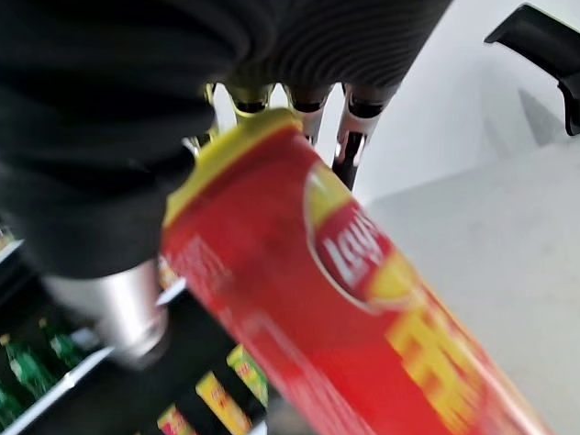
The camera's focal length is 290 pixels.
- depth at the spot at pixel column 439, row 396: 0.067 m
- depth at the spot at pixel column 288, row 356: 0.067 m
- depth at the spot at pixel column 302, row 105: 0.120 m
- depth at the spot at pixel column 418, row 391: 0.067 m
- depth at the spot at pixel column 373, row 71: 0.083 m
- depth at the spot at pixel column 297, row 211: 0.075 m
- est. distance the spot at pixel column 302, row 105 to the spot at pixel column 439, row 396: 0.105 m
